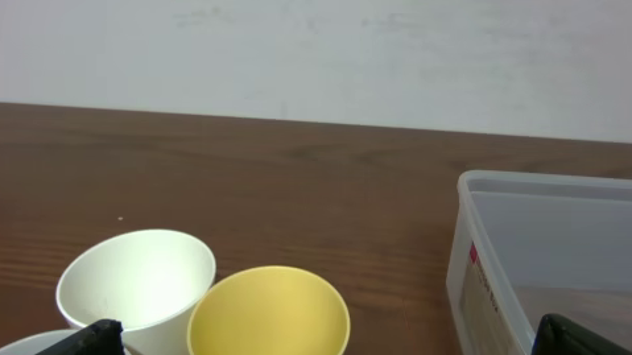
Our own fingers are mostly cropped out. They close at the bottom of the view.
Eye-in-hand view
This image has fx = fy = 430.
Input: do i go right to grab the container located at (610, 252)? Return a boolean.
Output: true
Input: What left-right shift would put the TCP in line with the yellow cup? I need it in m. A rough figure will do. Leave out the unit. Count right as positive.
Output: -0.03
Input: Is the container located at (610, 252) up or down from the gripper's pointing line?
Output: down
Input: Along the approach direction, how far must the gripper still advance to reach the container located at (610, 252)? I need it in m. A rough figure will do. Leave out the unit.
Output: 0.21
